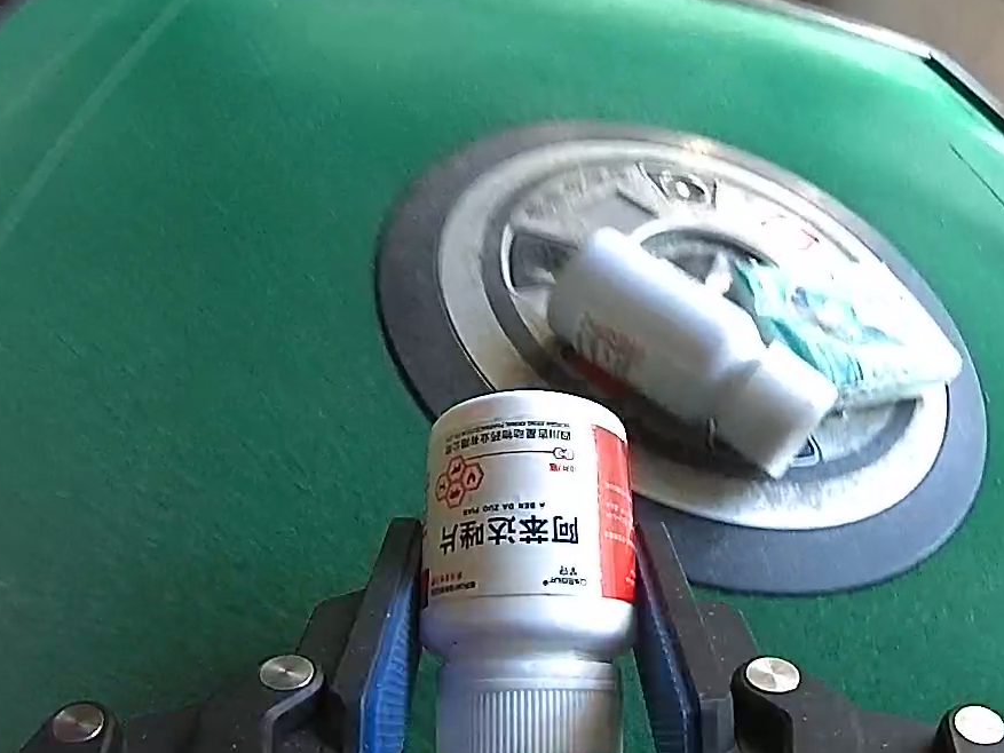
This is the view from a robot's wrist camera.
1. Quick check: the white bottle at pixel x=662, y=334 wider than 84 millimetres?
No.
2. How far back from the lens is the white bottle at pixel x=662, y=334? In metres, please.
Approximately 0.18 metres.
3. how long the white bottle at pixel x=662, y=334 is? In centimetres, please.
Approximately 8 centimetres.
